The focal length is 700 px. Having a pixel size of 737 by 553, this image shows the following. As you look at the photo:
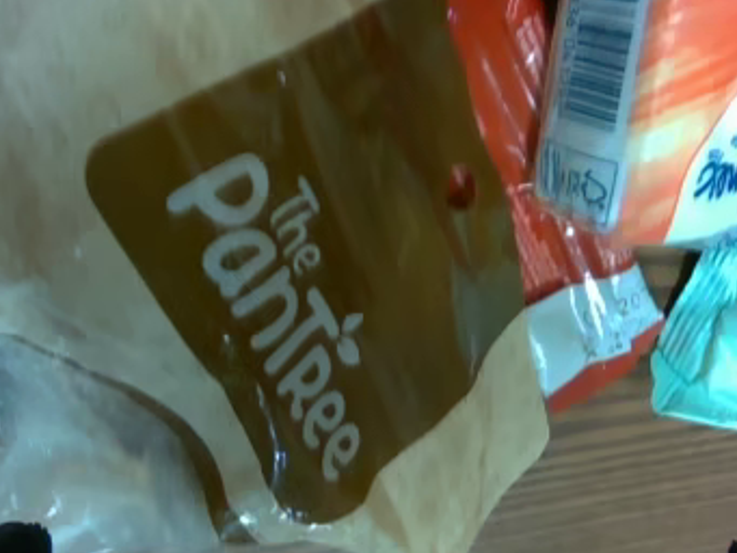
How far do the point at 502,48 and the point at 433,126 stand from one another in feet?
0.063

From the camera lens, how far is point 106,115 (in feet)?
0.305

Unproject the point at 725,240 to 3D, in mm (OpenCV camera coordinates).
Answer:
(62, -6, 119)

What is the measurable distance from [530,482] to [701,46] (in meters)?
0.126

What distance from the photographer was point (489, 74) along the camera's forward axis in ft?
0.398

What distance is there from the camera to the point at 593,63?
107 millimetres

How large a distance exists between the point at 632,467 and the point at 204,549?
0.119 m

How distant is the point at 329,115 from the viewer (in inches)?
4.03

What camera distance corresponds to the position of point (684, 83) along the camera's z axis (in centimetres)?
10.1

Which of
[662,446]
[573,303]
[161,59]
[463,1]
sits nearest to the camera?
[161,59]

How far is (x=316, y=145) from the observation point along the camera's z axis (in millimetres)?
102

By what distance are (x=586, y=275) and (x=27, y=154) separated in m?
0.107

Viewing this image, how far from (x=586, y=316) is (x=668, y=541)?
103 mm

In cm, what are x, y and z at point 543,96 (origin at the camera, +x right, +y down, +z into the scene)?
(3.0, -3.1, 12.1)

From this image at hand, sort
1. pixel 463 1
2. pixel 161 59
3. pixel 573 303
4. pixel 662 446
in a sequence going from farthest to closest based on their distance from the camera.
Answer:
pixel 662 446
pixel 573 303
pixel 463 1
pixel 161 59

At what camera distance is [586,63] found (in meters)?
0.108

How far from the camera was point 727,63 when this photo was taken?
0.101 metres

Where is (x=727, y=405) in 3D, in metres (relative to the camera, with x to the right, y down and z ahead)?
(0.081, 0.029, 0.155)

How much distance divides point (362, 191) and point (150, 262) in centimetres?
3.3

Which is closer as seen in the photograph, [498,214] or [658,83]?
[658,83]

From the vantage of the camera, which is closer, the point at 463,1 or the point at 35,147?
the point at 35,147

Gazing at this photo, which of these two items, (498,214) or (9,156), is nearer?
(9,156)

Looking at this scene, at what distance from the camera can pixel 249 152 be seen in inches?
3.88
